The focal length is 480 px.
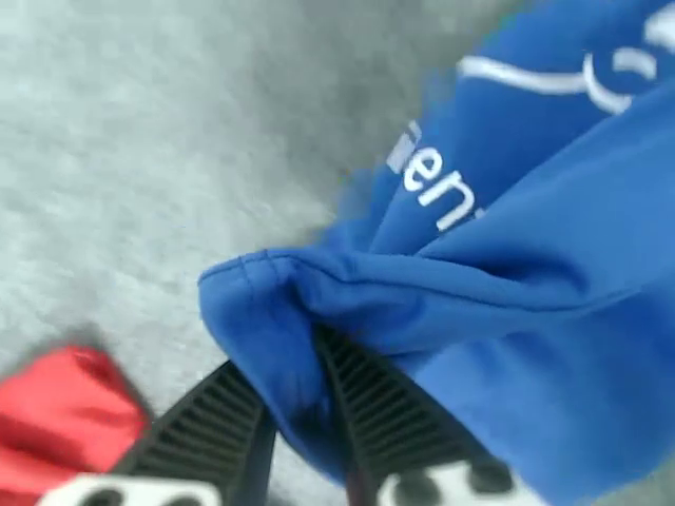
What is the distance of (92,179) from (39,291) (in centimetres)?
5.3

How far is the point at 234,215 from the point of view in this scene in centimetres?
18.3

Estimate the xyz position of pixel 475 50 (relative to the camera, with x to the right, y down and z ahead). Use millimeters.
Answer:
(47, -69, 162)

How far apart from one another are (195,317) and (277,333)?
0.289ft

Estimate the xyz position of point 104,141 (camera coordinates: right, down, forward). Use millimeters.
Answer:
(-88, -43, 183)

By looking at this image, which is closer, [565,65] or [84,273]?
[565,65]

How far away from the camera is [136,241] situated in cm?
18.9

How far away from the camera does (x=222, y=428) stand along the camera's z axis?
9.2 cm

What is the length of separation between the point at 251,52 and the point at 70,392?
5.82 inches

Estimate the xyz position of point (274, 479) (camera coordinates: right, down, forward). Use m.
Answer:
(-0.026, 0.097, 0.207)

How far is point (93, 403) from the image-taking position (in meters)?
0.190

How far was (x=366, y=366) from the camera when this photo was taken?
110mm

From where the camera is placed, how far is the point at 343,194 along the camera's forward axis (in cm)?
17.8

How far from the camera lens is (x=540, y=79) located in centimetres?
15.0

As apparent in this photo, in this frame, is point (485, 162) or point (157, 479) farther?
point (485, 162)

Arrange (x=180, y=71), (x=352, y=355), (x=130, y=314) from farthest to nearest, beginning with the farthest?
(x=130, y=314) > (x=180, y=71) > (x=352, y=355)

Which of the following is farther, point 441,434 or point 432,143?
point 432,143

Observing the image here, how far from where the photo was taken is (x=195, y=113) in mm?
177

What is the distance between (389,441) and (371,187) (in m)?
0.107

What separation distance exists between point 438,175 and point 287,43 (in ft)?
0.235

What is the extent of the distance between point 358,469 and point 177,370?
0.442ft

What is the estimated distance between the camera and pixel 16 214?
192 millimetres

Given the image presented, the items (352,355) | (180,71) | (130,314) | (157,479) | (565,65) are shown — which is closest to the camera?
(157,479)
